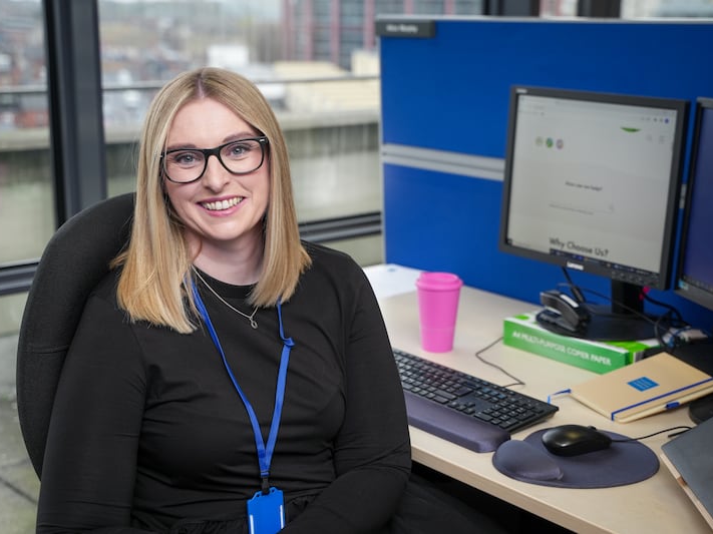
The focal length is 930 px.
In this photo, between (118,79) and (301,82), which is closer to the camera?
(118,79)

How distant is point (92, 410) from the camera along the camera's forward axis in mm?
1226

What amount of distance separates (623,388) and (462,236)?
0.83 m

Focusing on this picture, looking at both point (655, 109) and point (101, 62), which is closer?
point (655, 109)

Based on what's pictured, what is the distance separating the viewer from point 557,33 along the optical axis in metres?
2.03

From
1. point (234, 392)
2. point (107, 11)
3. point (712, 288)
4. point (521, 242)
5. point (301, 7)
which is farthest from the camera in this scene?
point (301, 7)

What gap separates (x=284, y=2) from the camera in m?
2.80

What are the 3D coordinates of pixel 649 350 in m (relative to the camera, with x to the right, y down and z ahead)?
(0.55, 0.15, 1.72)

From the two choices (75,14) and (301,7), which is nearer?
(75,14)

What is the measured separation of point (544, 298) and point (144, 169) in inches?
35.3

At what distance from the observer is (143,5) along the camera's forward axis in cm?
247

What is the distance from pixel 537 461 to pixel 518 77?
108 centimetres

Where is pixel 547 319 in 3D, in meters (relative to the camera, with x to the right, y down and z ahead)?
(0.38, 0.10, 1.84)

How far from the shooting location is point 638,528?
118 cm

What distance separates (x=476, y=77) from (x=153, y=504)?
1334 mm

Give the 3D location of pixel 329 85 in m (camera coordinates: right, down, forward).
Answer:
(-0.09, -0.59, 2.98)

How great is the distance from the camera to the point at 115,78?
95.5 inches

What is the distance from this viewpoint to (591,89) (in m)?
2.01

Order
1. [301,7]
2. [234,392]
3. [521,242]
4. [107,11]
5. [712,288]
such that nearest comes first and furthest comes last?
1. [234,392]
2. [712,288]
3. [521,242]
4. [107,11]
5. [301,7]

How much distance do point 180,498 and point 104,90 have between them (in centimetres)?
139

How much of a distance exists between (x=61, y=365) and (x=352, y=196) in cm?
191

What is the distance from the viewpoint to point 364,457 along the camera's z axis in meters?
1.42

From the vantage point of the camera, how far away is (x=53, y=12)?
2.19m
